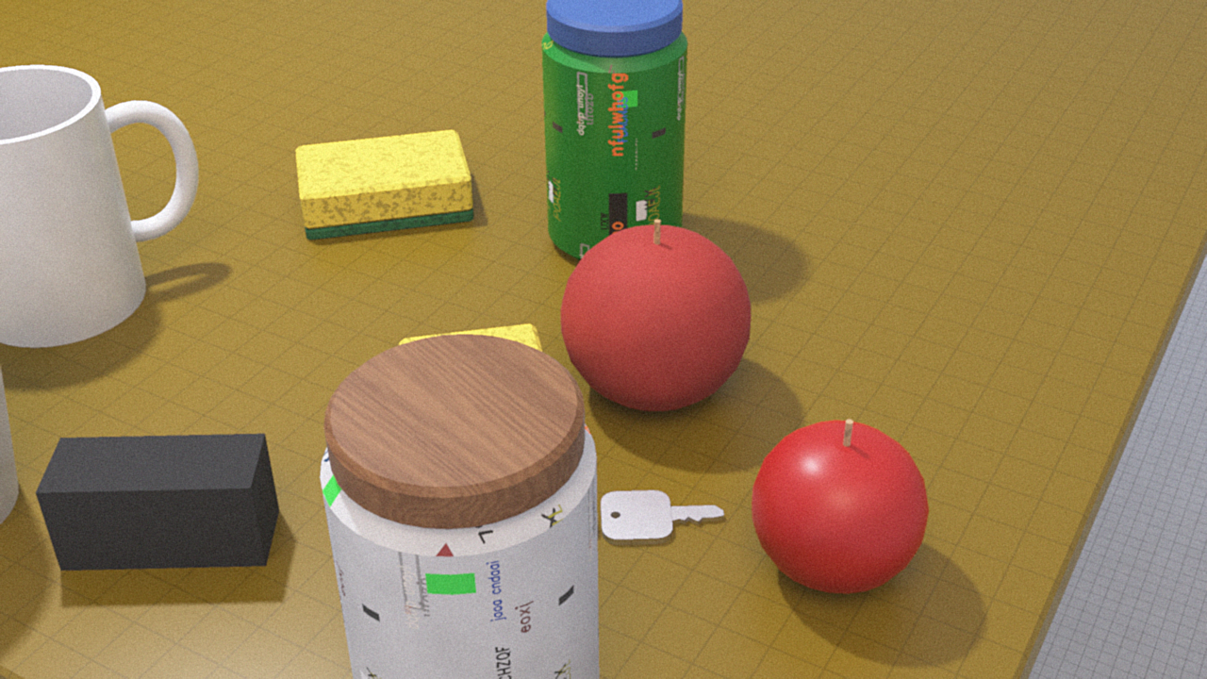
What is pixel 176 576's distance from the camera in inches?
20.35

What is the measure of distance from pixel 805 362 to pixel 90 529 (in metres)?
0.303

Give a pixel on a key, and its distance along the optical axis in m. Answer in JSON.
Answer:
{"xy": [647, 517], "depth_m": 0.537}

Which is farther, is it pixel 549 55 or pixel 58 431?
pixel 549 55

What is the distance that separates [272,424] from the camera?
1.931ft

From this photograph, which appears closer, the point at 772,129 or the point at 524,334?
the point at 524,334

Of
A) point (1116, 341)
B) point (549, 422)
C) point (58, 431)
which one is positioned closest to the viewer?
point (549, 422)

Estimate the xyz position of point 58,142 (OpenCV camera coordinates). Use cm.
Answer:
(-22.8, -8.2, 58.9)

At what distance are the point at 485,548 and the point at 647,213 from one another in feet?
1.047

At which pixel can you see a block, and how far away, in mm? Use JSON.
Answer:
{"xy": [159, 502], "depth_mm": 501}

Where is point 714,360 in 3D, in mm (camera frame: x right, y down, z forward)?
(44, 8, 559)

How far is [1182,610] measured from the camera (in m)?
1.357

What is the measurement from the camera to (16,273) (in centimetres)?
61.2

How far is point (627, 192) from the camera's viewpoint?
65.5cm

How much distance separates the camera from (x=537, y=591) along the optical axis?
0.389m

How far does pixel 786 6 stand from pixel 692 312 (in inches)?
18.22

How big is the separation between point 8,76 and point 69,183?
7.5 cm

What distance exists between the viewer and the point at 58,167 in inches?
23.37

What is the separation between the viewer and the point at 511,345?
16.30 inches
